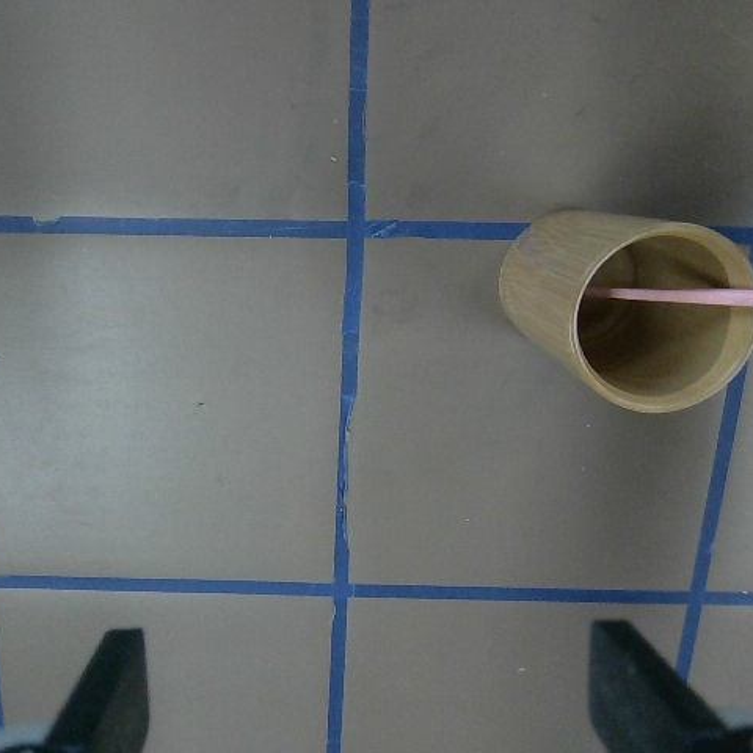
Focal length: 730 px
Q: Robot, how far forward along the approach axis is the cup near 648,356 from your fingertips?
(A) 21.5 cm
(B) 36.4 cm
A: (A) 21.5 cm
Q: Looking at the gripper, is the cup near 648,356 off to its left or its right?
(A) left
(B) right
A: (B) right
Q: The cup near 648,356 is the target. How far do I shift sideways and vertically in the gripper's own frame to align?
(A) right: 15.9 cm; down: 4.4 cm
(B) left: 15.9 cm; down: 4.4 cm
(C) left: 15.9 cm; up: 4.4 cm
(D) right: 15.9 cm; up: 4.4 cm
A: (D) right: 15.9 cm; up: 4.4 cm
